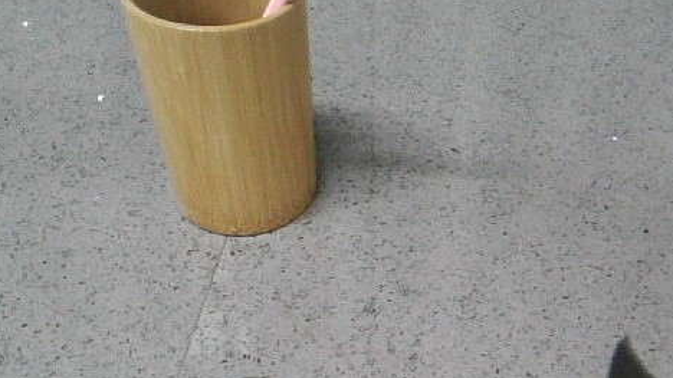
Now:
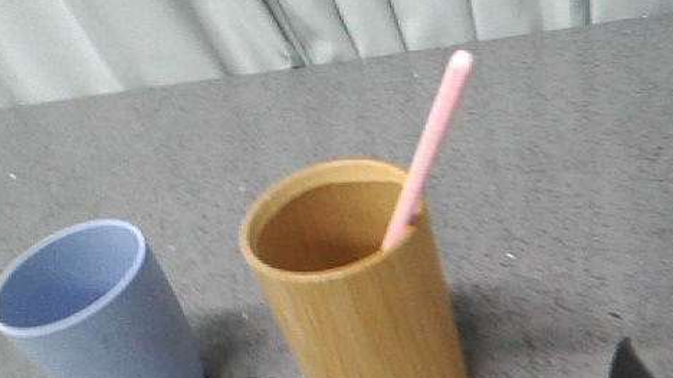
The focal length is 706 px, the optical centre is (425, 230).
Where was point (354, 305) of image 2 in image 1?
[223, 63]
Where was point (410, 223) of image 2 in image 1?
[288, 2]
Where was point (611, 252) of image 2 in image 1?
[462, 100]
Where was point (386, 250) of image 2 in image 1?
[263, 18]
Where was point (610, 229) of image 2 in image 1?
[465, 82]
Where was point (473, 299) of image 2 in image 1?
[331, 119]
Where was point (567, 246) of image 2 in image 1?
[425, 89]
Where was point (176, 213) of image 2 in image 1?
out of view
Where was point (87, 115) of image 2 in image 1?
out of view
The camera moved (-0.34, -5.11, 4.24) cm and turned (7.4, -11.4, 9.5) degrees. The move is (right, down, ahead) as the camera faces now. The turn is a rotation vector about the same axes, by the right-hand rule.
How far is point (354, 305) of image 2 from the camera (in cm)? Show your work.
Match in image 1: (223, 63)
Lens distortion: small
Corrected for the turn = (223, 63) rotated by (-7.4, 11.4, -9.5) degrees = (355, 183)
Parallax in y = 183 - 305 = -122 px
Pixels from centre = 183 - 230 = -47 px
Depth = (focal length * move down - pixels from centre * move ahead) / parallax = (706 * (-5.11) - (-47) * 4.24) / (-122) = (-3607.66 - (-199.28)) / (-122) = -3408.38 / (-122) = 27.9 cm
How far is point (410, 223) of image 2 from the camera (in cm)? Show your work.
Match in image 1: (288, 2)
Lens distortion: small
Corrected for the turn = (288, 2) rotated by (-7.4, 11.4, -9.5) degrees = (405, 116)
Parallax in y = 116 - 223 = -107 px
Pixels from centre = 116 - 230 = -114 px
Depth = (focal length * move down - pixels from centre * move ahead) / parallax = (706 * (-5.11) - (-114) * 4.24) / (-107) = (-3607.66 - (-483.36)) / (-107) = -3124.3 / (-107) = 29.2 cm
